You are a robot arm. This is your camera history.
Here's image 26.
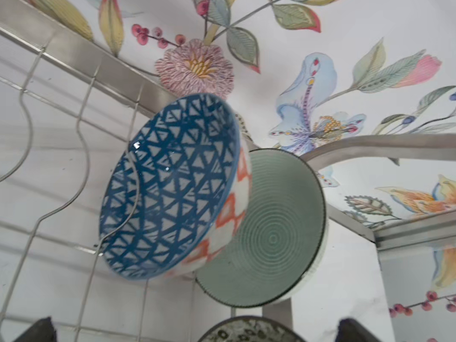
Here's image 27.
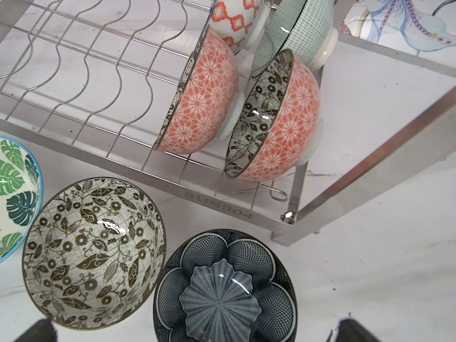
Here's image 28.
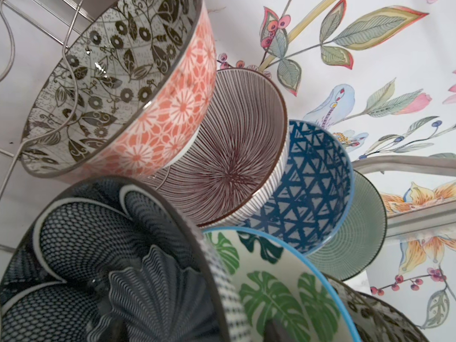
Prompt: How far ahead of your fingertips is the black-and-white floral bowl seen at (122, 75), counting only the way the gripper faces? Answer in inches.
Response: About 5.5 in.

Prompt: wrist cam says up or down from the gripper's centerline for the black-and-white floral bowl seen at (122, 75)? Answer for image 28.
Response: Up.

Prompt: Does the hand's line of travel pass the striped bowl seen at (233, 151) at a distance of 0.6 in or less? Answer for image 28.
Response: No.

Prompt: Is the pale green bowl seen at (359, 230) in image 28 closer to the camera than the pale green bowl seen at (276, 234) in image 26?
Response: No.

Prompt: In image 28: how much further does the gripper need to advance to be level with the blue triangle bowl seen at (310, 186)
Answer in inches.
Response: About 6.3 in.

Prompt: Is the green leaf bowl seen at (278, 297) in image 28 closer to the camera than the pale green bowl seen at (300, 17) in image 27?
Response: Yes.

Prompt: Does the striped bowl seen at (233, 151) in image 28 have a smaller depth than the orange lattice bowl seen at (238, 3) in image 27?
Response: Yes.

